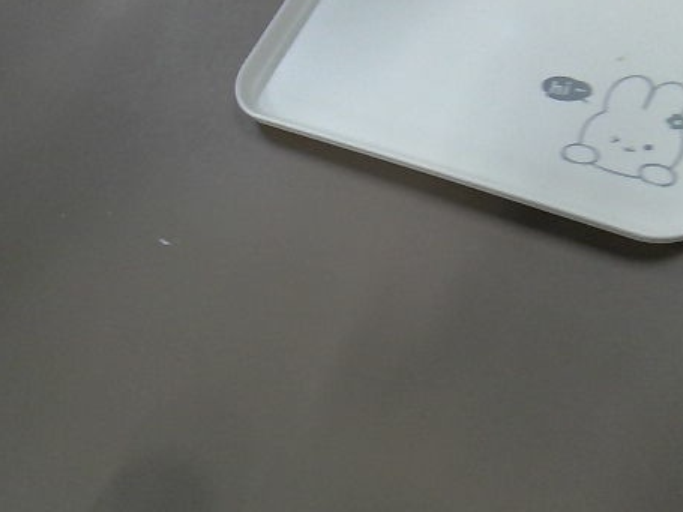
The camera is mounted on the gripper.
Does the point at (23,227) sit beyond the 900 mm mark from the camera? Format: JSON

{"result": false}

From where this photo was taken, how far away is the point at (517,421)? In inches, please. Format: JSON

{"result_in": 12.6}

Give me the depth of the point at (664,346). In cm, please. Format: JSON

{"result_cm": 31.3}

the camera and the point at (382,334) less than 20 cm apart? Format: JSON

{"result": false}

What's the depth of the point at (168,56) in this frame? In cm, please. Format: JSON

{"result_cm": 51.6}

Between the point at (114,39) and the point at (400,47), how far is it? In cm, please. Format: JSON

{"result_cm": 23.4}

